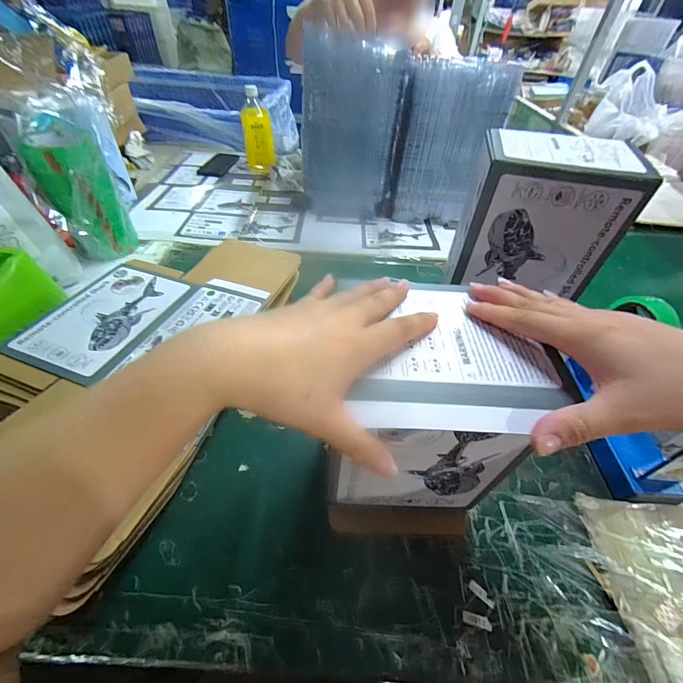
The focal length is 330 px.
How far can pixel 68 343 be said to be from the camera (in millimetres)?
400

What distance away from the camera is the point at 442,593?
30.0 centimetres

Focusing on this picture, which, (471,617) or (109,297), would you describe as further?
(109,297)

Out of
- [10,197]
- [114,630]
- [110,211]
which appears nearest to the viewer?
[114,630]

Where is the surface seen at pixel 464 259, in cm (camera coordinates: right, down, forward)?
(15.0, -9.9, 39.9)

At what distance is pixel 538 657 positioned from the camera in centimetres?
27.1

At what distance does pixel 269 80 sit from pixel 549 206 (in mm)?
1595

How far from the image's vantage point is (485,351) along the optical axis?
0.698ft

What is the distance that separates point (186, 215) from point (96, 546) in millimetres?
761

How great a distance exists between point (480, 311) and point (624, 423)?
0.102 metres

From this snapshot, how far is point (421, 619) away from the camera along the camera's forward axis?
0.940 ft

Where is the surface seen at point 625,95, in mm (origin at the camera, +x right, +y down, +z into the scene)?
(1322, -1148, 1527)

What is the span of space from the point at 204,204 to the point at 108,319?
48.7 centimetres

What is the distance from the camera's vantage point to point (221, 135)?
108.8 cm

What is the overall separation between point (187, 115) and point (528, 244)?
1150 mm

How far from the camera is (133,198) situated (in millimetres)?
792

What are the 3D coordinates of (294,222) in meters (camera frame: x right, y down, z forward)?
(-0.112, -0.286, 0.784)

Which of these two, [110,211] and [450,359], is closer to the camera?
[450,359]

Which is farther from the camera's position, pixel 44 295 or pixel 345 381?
pixel 44 295

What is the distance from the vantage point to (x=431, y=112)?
0.634 meters

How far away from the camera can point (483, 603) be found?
296 mm

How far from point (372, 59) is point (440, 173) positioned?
9.70 inches

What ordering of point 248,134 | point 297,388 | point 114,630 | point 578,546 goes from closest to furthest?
point 297,388 < point 114,630 < point 578,546 < point 248,134
